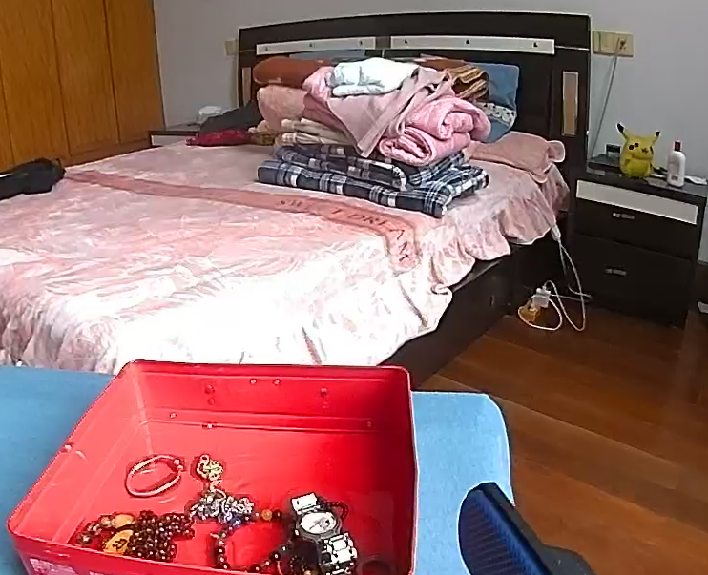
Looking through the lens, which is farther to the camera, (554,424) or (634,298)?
(634,298)

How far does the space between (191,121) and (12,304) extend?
2.933 meters

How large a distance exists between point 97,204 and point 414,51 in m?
1.644

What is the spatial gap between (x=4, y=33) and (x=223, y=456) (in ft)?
10.935

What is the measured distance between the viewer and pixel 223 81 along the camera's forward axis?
3362 mm

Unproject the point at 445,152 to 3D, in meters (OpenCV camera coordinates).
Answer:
(0.237, -0.338, 1.447)

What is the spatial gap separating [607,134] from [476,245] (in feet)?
3.377

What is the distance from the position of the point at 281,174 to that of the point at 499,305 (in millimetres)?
802

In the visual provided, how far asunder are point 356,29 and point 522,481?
2.248 meters

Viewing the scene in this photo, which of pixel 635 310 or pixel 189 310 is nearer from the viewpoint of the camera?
pixel 189 310

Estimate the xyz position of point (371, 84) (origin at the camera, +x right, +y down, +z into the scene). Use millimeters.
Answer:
(61, -516, 1444)

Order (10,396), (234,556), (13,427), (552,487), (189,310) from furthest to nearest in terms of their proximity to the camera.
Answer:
(552,487), (189,310), (10,396), (13,427), (234,556)

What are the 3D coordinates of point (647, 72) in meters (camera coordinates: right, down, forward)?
(1.189, -0.831, 1.996)

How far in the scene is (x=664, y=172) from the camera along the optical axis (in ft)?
6.314

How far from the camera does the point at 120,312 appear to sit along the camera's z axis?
2.805 feet

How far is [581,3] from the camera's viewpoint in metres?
2.057

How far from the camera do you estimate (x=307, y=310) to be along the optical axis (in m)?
1.095

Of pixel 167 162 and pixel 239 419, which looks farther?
pixel 167 162

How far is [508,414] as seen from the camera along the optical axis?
1435 mm

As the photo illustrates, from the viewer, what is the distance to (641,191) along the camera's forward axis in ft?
5.921

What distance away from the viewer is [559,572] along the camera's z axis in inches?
3.29

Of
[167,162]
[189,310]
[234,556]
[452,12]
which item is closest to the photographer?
[234,556]

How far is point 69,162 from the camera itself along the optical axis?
129.12 inches
